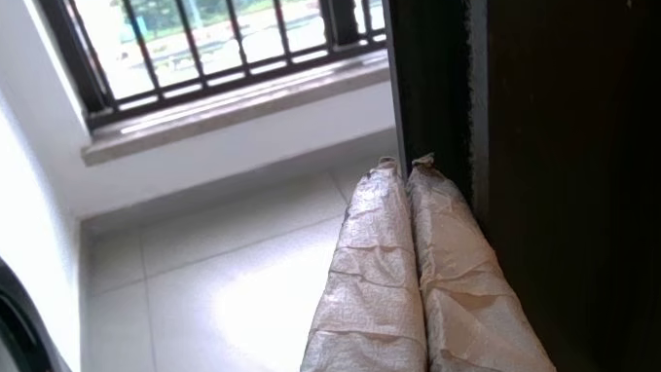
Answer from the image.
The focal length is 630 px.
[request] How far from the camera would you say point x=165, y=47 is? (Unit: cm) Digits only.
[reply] 188.3
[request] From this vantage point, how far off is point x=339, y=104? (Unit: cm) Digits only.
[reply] 190.6
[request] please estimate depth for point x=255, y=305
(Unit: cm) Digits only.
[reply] 160.2
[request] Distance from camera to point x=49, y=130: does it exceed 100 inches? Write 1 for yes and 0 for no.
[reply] 0
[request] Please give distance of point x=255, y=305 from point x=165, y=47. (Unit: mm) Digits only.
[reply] 815
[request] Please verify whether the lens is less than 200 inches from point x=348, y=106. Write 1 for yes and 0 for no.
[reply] 1
